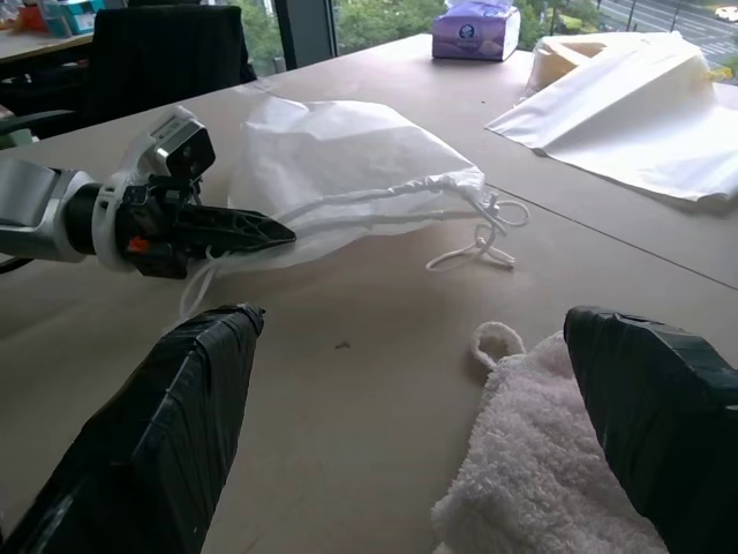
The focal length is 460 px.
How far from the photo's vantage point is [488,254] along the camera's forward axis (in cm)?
31.3

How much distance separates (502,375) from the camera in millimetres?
224

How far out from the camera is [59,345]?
0.974 ft

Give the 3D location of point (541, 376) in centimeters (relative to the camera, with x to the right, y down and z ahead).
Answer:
(7.5, 4.0, 18.6)

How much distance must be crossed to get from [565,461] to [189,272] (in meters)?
0.252

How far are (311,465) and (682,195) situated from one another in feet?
1.037

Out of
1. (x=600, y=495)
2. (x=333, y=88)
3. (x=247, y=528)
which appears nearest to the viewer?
(x=600, y=495)

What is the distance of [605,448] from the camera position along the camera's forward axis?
8.3 centimetres

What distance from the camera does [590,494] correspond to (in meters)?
0.145

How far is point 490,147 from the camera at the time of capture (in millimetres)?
432

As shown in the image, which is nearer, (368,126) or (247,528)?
(247,528)

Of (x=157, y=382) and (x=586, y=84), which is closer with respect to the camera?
(x=157, y=382)

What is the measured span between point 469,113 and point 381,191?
25.3 centimetres

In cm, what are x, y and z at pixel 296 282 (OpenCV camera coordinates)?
(-4.2, 0.3, 31.4)

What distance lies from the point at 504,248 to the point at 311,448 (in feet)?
0.609

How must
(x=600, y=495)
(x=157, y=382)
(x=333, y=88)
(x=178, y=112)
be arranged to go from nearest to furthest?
(x=157, y=382), (x=600, y=495), (x=178, y=112), (x=333, y=88)

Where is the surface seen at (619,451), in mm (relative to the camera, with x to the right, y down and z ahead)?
(46, 30, 79)

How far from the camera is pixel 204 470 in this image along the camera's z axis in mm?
71

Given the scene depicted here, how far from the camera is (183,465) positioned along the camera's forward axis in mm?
64

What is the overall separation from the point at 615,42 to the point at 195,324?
570 mm

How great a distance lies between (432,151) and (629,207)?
15.0cm

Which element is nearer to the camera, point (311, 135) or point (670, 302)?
point (670, 302)

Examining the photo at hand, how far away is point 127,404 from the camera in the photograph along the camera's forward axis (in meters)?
0.062
